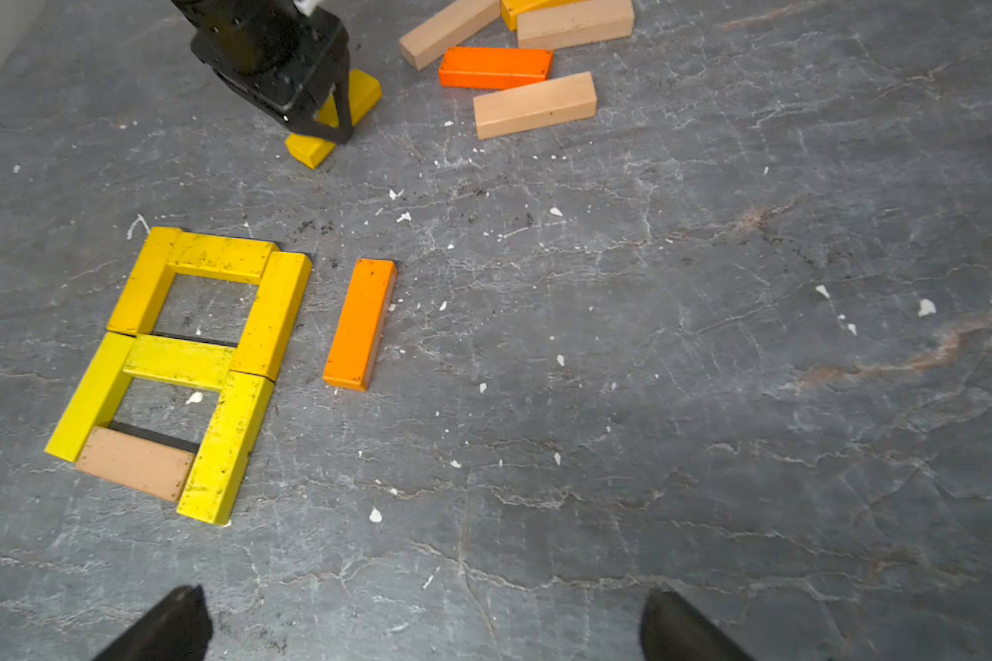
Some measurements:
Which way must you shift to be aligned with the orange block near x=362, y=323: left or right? left
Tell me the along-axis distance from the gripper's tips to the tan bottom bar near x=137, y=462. 17.8 centimetres
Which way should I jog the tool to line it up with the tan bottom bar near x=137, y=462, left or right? left
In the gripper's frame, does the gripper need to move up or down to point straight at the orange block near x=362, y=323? down
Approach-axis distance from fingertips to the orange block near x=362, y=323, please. 22.1 centimetres
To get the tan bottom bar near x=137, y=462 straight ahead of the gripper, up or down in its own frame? down
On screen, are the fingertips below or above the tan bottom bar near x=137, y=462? below
